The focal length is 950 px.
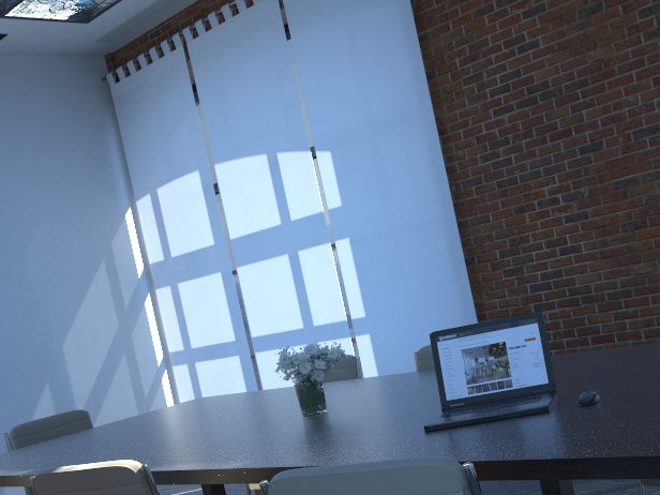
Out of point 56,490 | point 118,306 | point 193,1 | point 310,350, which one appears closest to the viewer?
point 56,490

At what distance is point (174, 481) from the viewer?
3247 millimetres

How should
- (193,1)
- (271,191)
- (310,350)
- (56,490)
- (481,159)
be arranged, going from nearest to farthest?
(56,490)
(310,350)
(481,159)
(271,191)
(193,1)

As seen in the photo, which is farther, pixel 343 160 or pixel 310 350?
pixel 343 160

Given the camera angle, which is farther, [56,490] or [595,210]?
[595,210]

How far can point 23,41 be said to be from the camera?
28.1 feet

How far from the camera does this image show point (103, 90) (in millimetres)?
9396

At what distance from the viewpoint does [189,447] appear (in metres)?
3.77

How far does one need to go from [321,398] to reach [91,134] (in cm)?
595

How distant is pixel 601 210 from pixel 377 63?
203cm

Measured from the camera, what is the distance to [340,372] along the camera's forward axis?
558 cm

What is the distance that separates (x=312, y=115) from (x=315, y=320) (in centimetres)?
163

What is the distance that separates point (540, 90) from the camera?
6044 millimetres

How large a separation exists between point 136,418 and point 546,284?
273cm

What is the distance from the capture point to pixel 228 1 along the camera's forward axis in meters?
8.13

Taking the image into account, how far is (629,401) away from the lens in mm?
2647

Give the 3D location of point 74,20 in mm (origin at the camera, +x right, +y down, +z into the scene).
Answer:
(-2154, -1908, 8337)

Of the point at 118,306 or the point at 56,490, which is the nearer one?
the point at 56,490

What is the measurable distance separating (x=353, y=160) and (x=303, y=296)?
126cm

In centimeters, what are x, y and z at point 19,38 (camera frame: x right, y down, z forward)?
(-265, -179, 847)

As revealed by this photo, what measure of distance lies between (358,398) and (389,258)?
2900mm

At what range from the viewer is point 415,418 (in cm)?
322

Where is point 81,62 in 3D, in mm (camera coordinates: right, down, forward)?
(-2339, -1740, 9296)
